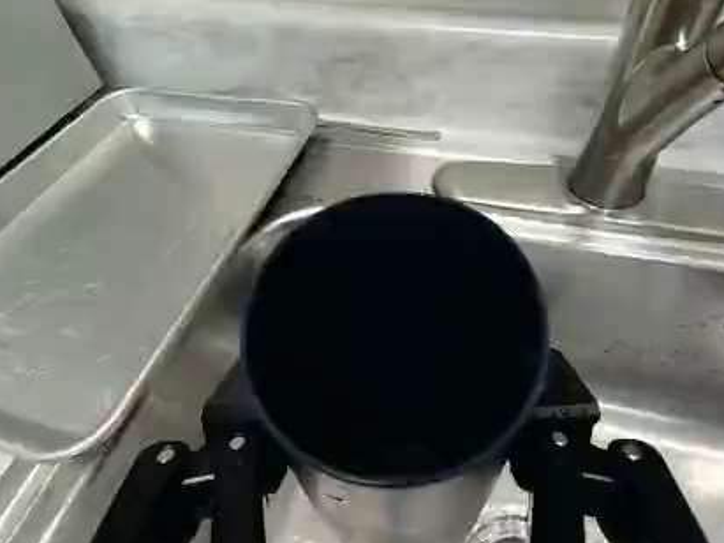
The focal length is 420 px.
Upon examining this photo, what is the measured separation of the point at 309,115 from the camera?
372 mm

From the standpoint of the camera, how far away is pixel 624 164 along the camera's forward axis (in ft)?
0.81

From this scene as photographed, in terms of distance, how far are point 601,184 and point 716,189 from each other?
0.333ft

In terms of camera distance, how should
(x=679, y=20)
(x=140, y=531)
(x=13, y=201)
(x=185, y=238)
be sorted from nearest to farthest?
1. (x=140, y=531)
2. (x=679, y=20)
3. (x=185, y=238)
4. (x=13, y=201)

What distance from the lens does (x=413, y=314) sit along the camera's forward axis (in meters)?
0.16

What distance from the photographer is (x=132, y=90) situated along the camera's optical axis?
42.0 cm

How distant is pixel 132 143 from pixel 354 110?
0.21 m

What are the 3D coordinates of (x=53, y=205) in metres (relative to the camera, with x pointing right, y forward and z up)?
(-0.254, 0.360, 0.055)

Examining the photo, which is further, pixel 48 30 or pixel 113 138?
pixel 113 138

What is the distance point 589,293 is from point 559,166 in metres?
0.10

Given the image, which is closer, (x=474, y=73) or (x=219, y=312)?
(x=219, y=312)

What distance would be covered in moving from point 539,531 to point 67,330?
292mm

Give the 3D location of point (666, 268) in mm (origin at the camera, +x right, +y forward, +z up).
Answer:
(208, 265, 2)

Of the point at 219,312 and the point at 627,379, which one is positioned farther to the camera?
the point at 627,379

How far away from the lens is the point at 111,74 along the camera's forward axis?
0.44 meters

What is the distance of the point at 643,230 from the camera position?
26.8cm

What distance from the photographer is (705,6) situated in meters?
0.18

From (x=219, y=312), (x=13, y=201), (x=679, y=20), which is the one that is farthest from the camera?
(x=13, y=201)

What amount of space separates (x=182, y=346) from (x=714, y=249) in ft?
1.14

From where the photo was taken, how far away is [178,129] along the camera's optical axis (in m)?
0.41

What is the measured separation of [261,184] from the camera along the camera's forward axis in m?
0.34

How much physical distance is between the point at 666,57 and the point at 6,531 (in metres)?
0.40

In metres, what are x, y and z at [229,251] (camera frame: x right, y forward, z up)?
(-0.086, 0.281, 0.014)
